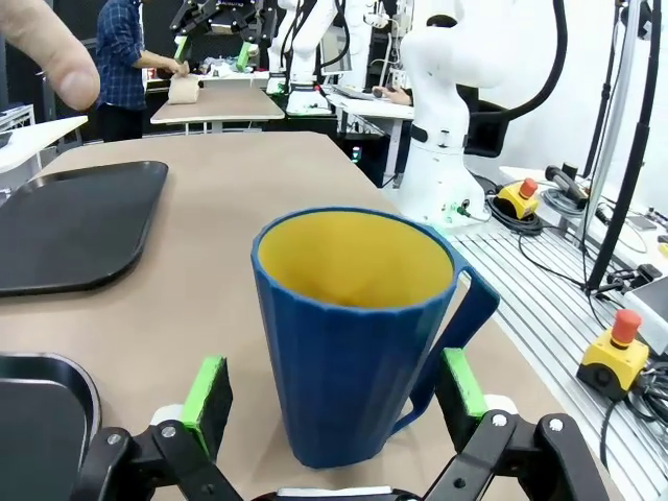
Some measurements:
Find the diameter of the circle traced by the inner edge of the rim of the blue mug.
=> 6.9cm
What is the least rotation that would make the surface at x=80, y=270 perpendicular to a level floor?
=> 89°
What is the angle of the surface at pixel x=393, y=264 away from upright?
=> 6°
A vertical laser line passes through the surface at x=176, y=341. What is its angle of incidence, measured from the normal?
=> 0°
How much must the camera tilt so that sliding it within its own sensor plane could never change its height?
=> 60°
